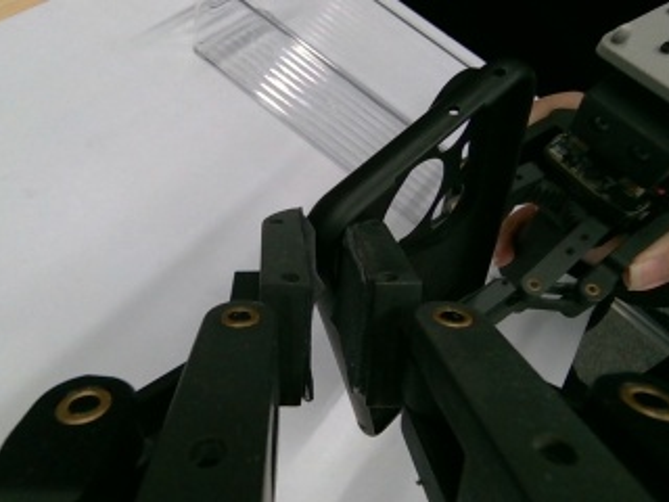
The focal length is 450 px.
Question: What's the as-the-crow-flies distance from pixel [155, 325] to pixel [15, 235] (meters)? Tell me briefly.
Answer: It comes to 0.103m.

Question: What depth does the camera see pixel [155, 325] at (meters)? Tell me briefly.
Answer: About 0.263m.

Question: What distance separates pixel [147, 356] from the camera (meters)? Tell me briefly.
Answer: 0.254m or so.

